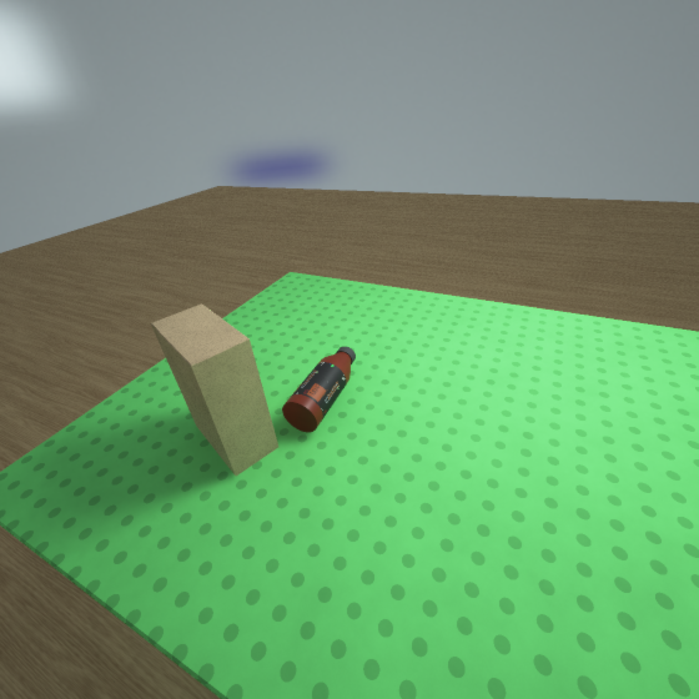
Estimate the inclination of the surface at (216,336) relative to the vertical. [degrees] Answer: About 90 deg.
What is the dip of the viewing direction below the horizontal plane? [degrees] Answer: About 35 deg.
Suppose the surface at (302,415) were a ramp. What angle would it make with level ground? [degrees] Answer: About 89 deg.
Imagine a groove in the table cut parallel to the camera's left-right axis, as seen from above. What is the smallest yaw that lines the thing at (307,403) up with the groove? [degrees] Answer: About 66 deg.
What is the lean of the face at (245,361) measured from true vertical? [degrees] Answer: About 0 deg.
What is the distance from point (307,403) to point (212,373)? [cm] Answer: About 13 centimetres.
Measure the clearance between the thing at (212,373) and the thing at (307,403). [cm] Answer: About 3 centimetres.
